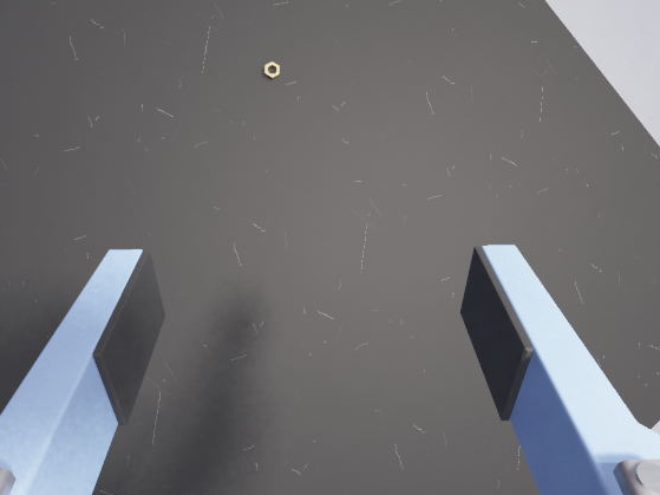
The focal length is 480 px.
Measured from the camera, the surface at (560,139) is 36.1cm away.
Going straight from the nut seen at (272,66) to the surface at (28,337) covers 23.4cm.
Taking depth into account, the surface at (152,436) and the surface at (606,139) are 37.9cm apart.
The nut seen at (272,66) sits 32.8cm from the camera.
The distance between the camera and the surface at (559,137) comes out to 36.1cm.
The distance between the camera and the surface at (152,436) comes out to 30.4cm.
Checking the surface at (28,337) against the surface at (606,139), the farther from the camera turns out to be the surface at (606,139).
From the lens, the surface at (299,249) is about 32.6cm away.
